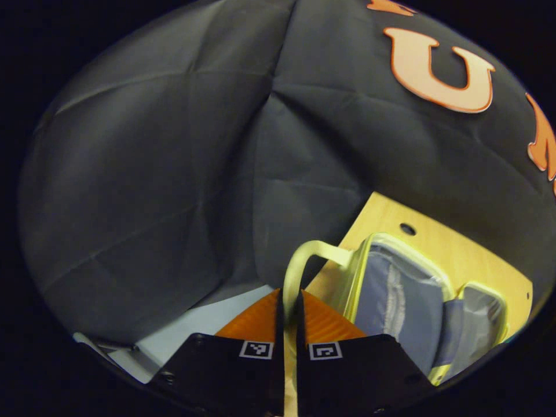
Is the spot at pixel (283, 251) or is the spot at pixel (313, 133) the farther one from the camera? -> the spot at pixel (283, 251)
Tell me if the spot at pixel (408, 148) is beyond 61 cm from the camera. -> no
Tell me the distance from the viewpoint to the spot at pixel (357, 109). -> 44.3 cm
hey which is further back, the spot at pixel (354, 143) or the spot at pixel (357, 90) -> the spot at pixel (354, 143)
